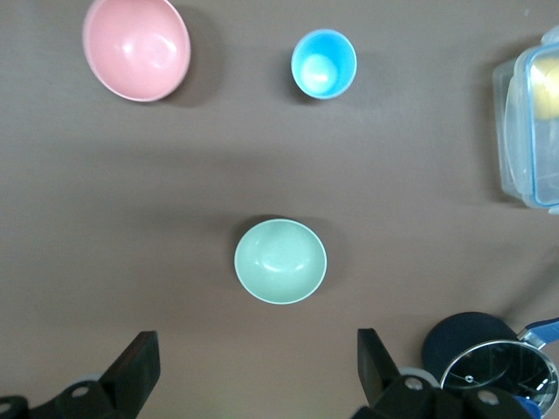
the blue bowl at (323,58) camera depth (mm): 459
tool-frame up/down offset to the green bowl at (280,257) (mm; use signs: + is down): 58
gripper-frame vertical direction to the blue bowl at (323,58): up
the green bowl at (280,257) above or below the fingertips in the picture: above
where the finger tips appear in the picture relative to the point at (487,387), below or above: above
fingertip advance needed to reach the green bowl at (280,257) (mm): 374
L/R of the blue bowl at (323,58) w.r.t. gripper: right
